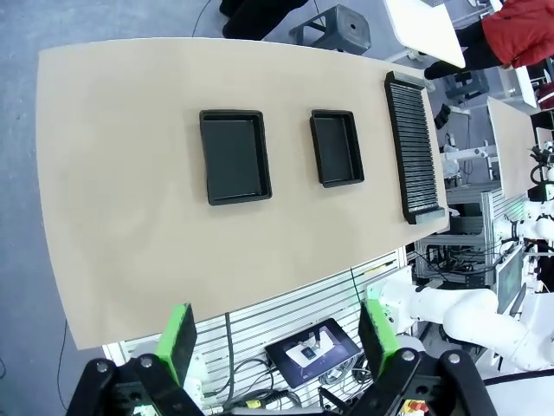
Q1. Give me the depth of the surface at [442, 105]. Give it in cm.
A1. 267.3 centimetres

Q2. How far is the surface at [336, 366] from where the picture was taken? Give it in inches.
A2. 31.2 inches

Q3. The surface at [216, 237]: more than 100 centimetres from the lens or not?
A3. No

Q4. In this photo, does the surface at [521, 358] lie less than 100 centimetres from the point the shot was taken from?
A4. Yes

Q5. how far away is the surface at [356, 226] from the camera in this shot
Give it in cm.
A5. 81.3 centimetres

